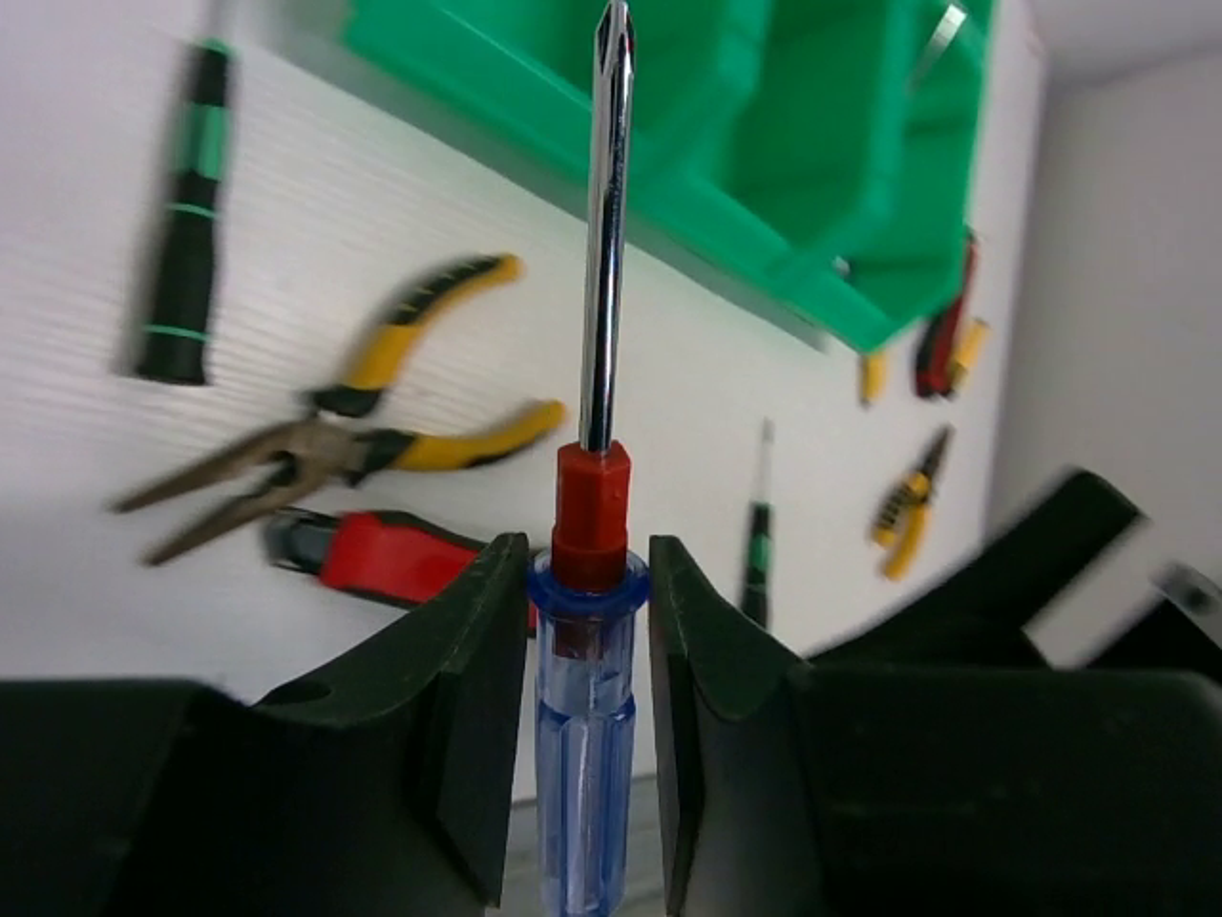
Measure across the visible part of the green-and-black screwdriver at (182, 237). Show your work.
Actual size: about 9.7 cm
Edge pixels: (169, 383), (200, 43)
Apparent size = sqrt((200 - 169)^2 + (383 - 43)^2) = 341 px
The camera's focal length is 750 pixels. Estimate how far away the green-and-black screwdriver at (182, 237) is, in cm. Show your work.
Depth = focal length * actual size / apparent size = 750 * 9.7 / 341 = 21.3 cm
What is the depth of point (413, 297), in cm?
25.9
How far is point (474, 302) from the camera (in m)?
0.285
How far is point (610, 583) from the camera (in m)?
0.133
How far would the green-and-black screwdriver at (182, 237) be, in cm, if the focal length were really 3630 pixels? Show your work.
Depth = focal length * actual size / apparent size = 3630 * 9.7 / 341 = 103.3 cm
